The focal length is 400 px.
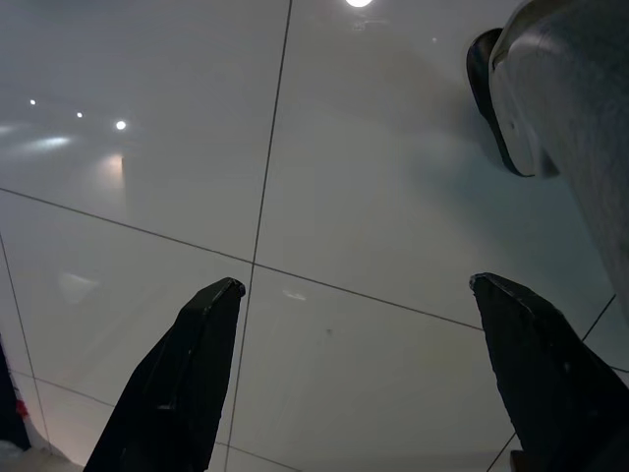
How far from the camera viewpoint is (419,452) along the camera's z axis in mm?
886

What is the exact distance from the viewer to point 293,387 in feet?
2.920

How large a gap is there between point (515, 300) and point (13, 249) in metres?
1.130

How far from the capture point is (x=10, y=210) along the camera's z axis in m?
0.902

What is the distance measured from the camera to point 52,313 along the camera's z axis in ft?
3.195

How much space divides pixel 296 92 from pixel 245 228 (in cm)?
27.1

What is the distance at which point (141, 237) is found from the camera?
0.844 metres

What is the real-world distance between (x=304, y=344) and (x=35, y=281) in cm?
66.2

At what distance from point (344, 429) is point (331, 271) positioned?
1.306 ft

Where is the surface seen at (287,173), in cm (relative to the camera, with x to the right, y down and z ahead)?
(-5.3, -10.7, 69.7)

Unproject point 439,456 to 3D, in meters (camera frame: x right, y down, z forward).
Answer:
(0.269, 0.490, 0.880)

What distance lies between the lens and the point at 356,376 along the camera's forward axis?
84.4cm

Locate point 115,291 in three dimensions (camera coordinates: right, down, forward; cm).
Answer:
(-45.9, 12.8, 90.4)

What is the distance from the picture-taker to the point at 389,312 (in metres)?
0.770

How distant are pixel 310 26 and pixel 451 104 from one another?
24.0 cm

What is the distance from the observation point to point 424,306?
0.748 metres

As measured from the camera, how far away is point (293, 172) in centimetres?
69.3

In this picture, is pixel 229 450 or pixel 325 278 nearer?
pixel 325 278

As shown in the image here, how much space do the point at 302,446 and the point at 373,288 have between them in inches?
18.60

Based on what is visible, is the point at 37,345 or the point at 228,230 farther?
the point at 37,345

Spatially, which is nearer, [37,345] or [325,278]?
[325,278]
